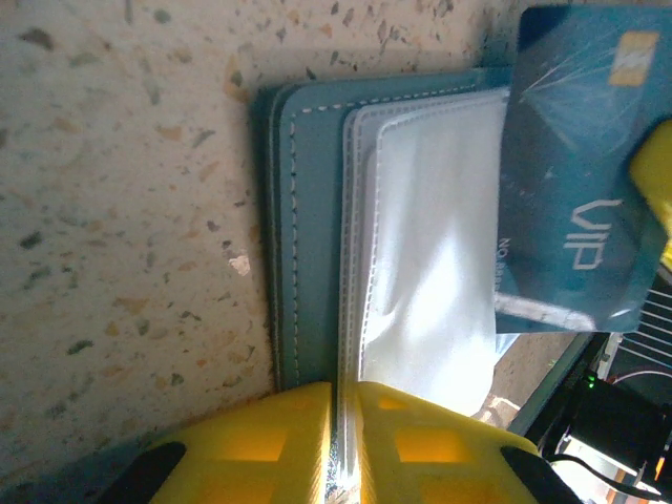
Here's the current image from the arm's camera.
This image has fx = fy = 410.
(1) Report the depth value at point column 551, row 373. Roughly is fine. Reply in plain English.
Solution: Along the camera's viewing axis, point column 551, row 373 is 0.31 metres out.
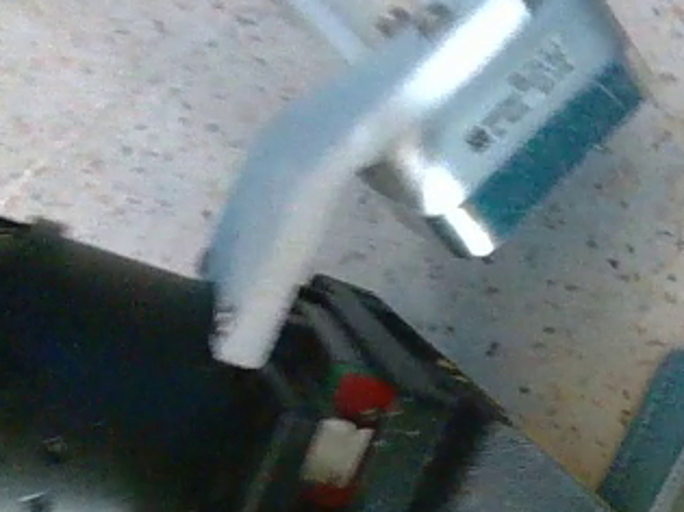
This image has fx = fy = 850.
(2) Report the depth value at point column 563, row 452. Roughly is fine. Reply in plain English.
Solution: Along the camera's viewing axis, point column 563, row 452 is 0.20 metres out.
